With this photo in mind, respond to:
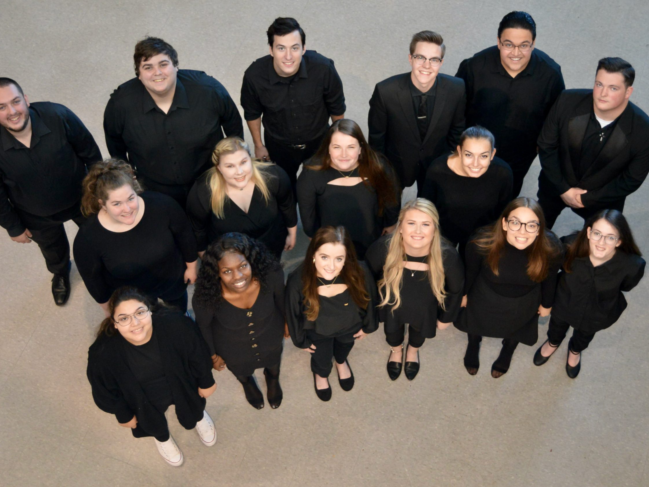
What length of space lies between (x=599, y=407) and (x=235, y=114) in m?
2.73

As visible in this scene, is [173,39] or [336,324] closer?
[336,324]

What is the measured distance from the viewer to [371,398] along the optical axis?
12.5ft

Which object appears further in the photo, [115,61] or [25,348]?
[115,61]

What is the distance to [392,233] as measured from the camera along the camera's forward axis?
328cm

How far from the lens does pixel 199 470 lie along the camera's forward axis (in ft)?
11.8

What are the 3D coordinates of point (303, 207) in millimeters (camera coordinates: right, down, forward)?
(-117, -203, 3585)

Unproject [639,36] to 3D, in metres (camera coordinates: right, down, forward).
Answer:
(2.63, -1.73, 5.30)

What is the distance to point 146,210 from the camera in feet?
10.6

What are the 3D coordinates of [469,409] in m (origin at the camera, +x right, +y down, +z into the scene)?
(0.85, 0.97, 3.73)

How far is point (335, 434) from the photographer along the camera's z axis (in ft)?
12.1

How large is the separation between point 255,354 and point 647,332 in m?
2.42

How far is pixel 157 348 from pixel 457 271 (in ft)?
5.08

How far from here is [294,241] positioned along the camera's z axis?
12.9 feet

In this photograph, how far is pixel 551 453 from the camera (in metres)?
3.57

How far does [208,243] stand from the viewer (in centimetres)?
370

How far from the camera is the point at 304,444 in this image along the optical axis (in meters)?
3.66

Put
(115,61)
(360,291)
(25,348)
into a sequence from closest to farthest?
(360,291) → (25,348) → (115,61)

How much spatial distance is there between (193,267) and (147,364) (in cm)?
72

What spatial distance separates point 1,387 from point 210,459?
1385mm

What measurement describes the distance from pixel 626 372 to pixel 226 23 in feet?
13.8

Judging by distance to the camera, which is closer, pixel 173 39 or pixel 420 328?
pixel 420 328

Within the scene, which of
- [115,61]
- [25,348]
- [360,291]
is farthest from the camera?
[115,61]
